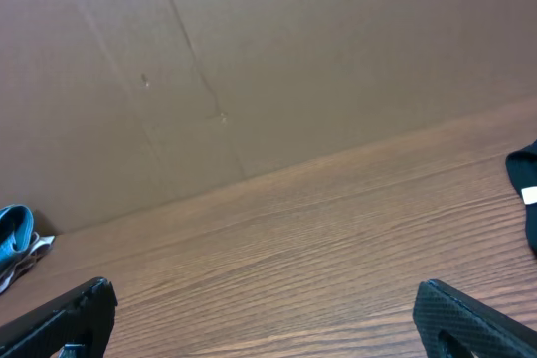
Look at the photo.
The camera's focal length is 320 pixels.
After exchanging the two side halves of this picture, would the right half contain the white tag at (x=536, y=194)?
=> no
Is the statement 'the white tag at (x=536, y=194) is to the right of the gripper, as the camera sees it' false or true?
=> true
